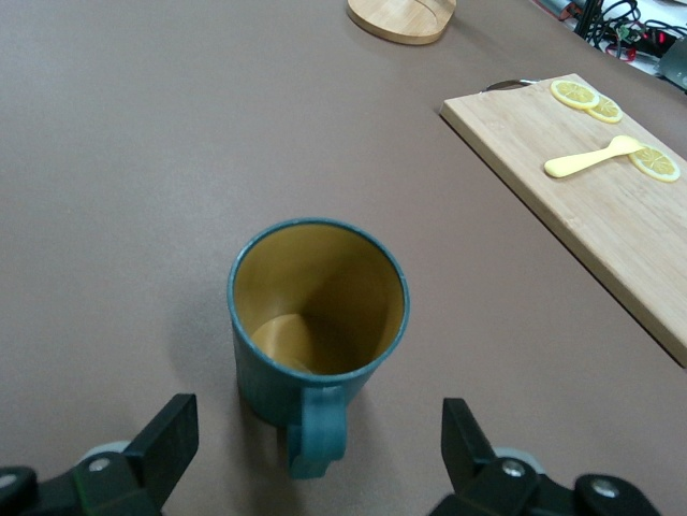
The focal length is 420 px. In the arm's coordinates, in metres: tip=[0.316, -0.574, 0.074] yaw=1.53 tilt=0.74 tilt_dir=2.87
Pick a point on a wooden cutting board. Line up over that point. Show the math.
Wooden cutting board: pixel (620, 219)
Going straight down, the gripper lands at: (320, 419)
Offset right in the picture ≈ 0.289 m
Offset up in the picture ≈ 0.211 m
Picture right, in the arm's axes = (cos(yaw), sin(yaw)) = (cos(1.53), sin(1.53)) = (0.041, 0.999)
Picture up, in the arm's axes = (-sin(yaw), cos(yaw)) = (-0.999, 0.041)
Move = offset right · picture right + offset up · picture up = 0.289 · (0.041, 0.999) + 0.211 · (-0.999, 0.041) = (-0.199, 0.297) m
New position = tip + move = (0.316, -0.574) + (-0.199, 0.297) = (0.117, -0.277) m
Distance to move = √((-0.199)² + 0.297²) = 0.358 m
Lined up before moving (within 0.02 m)? 0.358 ≥ 0.02, so no
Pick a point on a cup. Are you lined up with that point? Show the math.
Cup: pixel (318, 300)
Going straight down, the gripper lands at: (320, 419)
Offset right in the picture ≈ 0.004 m
Offset up in the picture ≈ 0.090 m
Picture right, in the arm's axes = (cos(yaw), sin(yaw)) = (cos(1.53), sin(1.53)) = (0.041, 0.999)
Picture up, in the arm's axes = (-sin(yaw), cos(yaw)) = (-0.999, 0.041)
Move = offset right · picture right + offset up · picture up = 0.004 · (0.041, 0.999) + 0.090 · (-0.999, 0.041) = (-0.090, 0.008) m
New position = tip + move = (0.316, -0.574) + (-0.090, 0.008) = (0.226, -0.566) m
Distance to move = √((-0.090)² + 0.008²) = 0.090 m
Lined up (within 0.02 m)? 0.090 ≥ 0.02, so no
